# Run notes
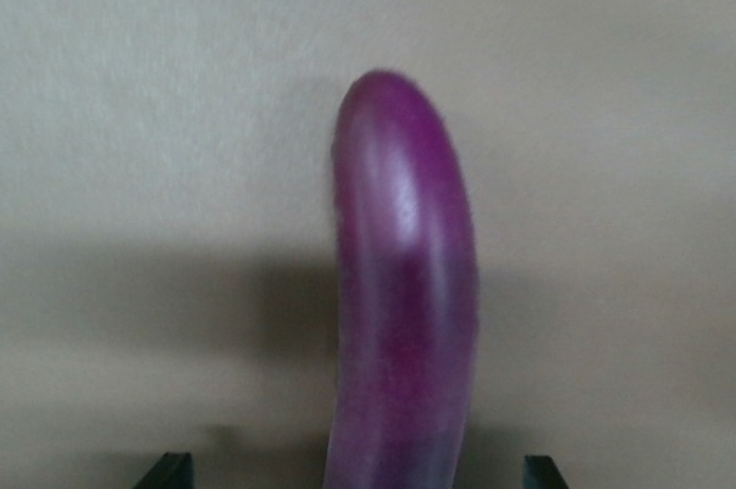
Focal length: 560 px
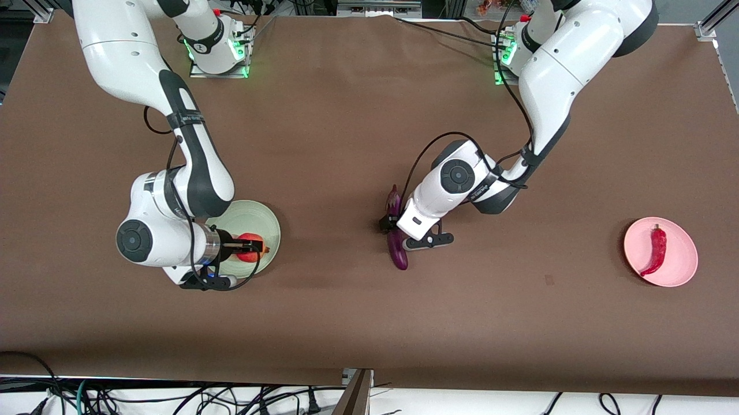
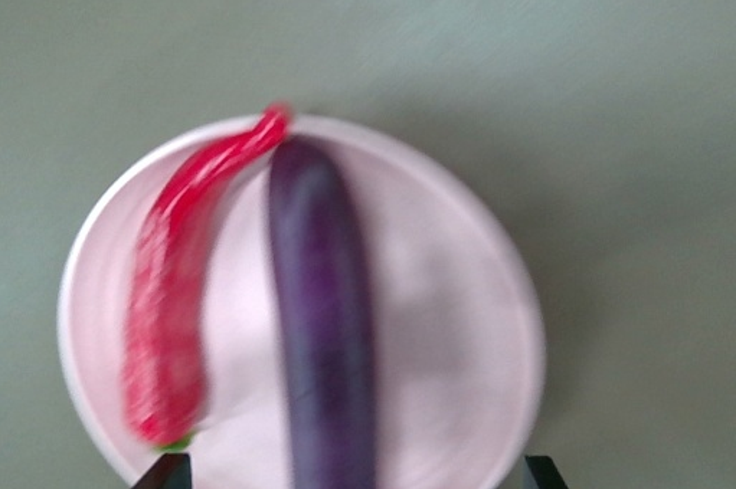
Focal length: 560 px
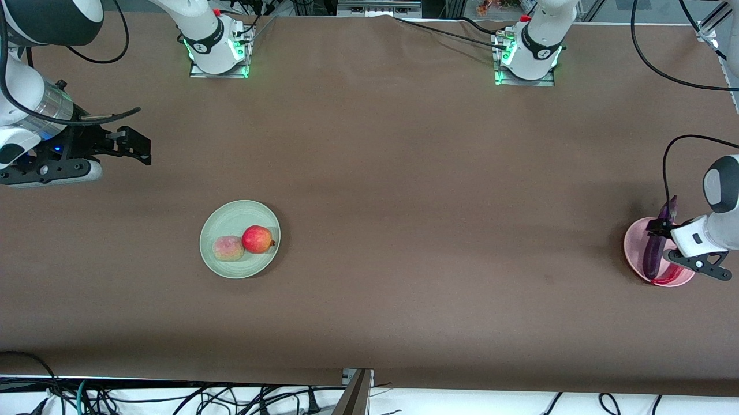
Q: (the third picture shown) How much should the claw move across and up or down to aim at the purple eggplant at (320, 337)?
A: Before approaching the purple eggplant at (320, 337), the arm must first move 1.8 centimetres left and 2.7 centimetres up.
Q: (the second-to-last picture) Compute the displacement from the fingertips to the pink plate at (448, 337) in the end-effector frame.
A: Getting the fingertips onto the pink plate at (448, 337) requires moving 3.3 centimetres right, 2.1 centimetres up and 7.8 centimetres forward.
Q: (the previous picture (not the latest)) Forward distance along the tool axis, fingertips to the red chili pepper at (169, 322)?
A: The along-axis distance from the fingertips to the red chili pepper at (169, 322) works out to 7.0 centimetres.
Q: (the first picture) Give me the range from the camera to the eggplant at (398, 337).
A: Seen from the camera, the eggplant at (398, 337) lies at a depth of 13.2 centimetres.
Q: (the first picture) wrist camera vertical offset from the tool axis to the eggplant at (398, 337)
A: According to the wrist camera, the eggplant at (398, 337) sits relative to the claw's center line at 4.6 centimetres up.
